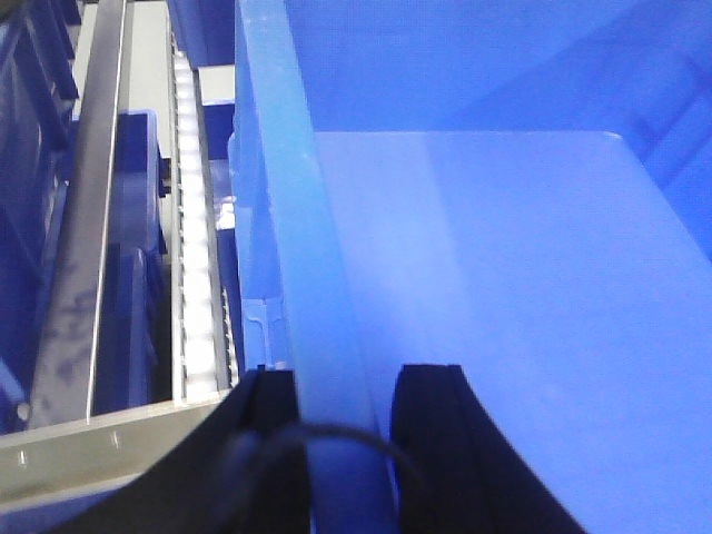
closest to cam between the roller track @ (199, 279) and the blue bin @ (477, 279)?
The blue bin
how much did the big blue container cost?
can't tell what it cost just from the photo.
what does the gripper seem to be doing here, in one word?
grasping
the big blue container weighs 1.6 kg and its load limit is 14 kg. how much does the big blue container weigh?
it weighs 1.6 kg.
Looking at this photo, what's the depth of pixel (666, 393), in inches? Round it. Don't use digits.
Twelve inches
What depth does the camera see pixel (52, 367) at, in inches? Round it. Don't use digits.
Fifteen inches
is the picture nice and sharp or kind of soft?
it's kind of soft and a bit hazy, especially up close.
